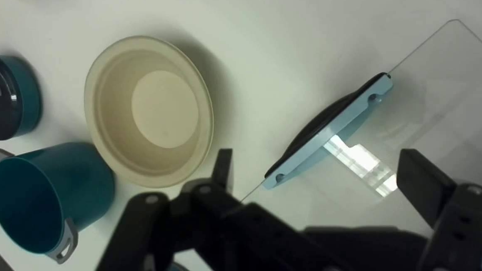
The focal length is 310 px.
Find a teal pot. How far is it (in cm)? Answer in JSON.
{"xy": [48, 200], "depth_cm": 40.8}
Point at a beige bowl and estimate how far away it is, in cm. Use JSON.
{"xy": [150, 113], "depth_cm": 35.6}
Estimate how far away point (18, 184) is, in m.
0.380
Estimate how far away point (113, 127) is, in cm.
35.1
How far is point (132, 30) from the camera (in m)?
0.344
